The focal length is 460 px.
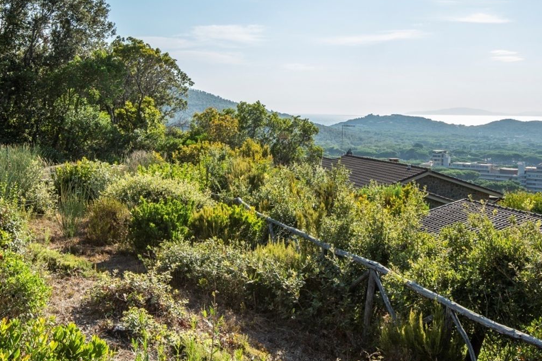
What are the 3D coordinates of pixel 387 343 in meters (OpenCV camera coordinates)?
(1.07, 1.45, 4.33)

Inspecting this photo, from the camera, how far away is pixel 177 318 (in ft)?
14.9

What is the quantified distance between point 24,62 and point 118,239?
14004mm

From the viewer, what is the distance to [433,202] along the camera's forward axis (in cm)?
2226

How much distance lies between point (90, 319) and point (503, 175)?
263ft

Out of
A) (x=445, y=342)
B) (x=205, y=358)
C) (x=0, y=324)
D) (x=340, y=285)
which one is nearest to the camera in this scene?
(x=0, y=324)

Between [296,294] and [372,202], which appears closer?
[296,294]

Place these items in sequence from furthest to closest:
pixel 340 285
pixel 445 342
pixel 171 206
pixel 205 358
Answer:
pixel 171 206 → pixel 340 285 → pixel 445 342 → pixel 205 358

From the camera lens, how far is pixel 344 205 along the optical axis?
6.52 m

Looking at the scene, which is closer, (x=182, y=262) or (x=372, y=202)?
(x=182, y=262)

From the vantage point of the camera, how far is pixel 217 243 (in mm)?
6205

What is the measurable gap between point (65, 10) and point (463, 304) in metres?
19.4

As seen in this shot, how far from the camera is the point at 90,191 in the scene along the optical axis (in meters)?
8.99

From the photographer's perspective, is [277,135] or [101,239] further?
[277,135]

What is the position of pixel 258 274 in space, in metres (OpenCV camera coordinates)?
(-0.13, 1.06, 5.60)

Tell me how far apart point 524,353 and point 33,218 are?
734 centimetres

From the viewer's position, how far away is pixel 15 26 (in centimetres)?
1745

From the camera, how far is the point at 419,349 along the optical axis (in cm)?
418

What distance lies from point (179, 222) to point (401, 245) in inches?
121

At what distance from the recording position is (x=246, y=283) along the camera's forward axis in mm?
5576

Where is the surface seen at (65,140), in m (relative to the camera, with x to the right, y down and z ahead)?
(-7.23, -1.52, 16.76)

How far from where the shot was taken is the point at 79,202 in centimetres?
797

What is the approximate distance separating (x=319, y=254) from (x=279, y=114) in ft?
42.2
